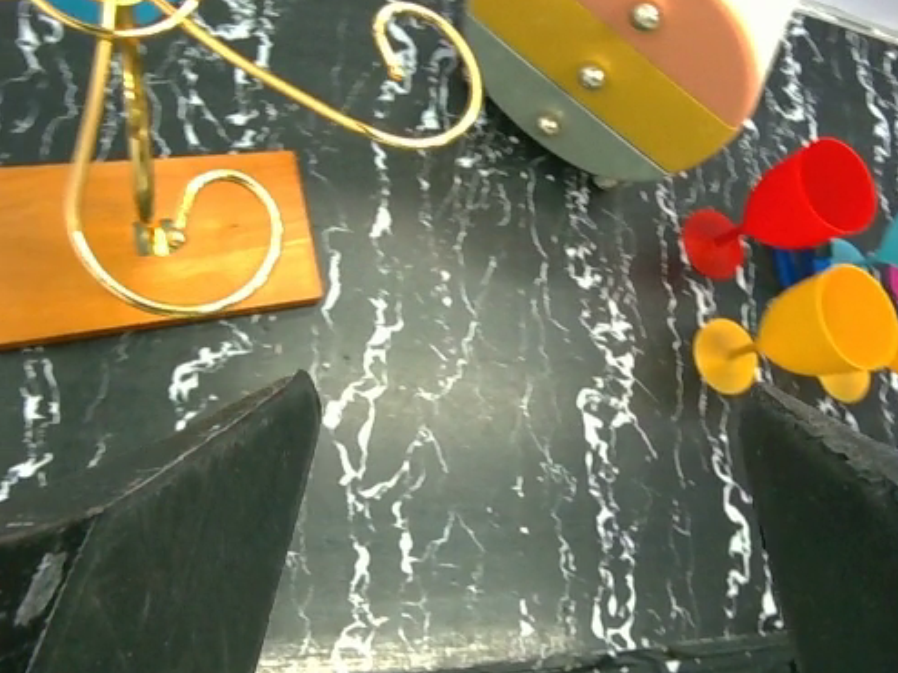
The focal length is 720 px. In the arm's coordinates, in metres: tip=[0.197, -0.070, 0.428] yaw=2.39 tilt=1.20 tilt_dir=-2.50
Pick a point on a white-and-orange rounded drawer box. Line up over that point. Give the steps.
White-and-orange rounded drawer box: pixel (629, 4)
Going straight down, the gripper lands at: (292, 477)
Gap right in the image ~ 0.167 m
Gap up in the image ~ 0.311 m
Image right, in the arm's axes = (cos(yaw), sin(yaw)) = (cos(2.39), sin(2.39)) = (-0.731, 0.683)
Image up, in the arm's axes = (-sin(yaw), cos(yaw)) = (-0.683, -0.731)
Move = gap right * image right + gap up * image up = 0.167 * (-0.731, 0.683) + 0.311 * (-0.683, -0.731) = (-0.334, -0.113) m
New position = tip + move = (0.197, -0.070) + (-0.334, -0.113) = (-0.137, -0.183) m
Distance to move = sqrt((-0.334)**2 + (-0.113)**2) = 0.353 m
Lined up before the move (within 0.02 m)? 0.353 >= 0.02, so no
